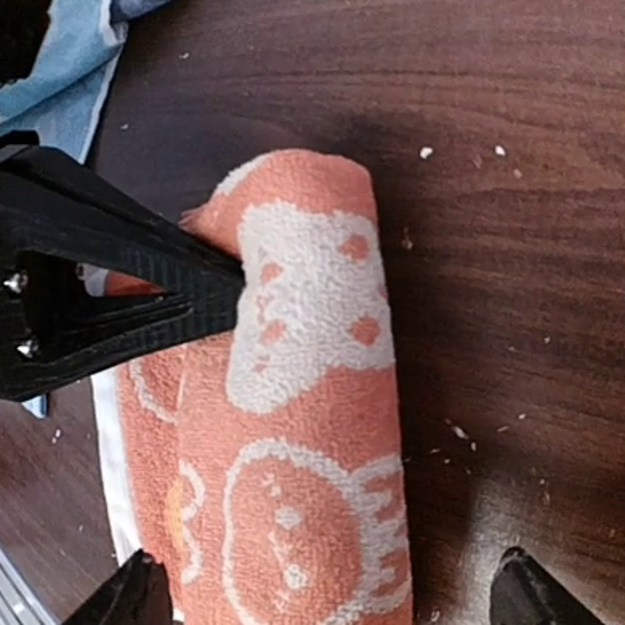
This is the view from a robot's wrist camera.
Operator: Picture the gripper moving 8cm forward the way it points: would its fingertips end up past the towel at column 252, row 467? (yes/no)
Robot: Yes.
Operator: Is the gripper to the right or left of the towel at column 252, row 467 in the image?
Robot: Right.
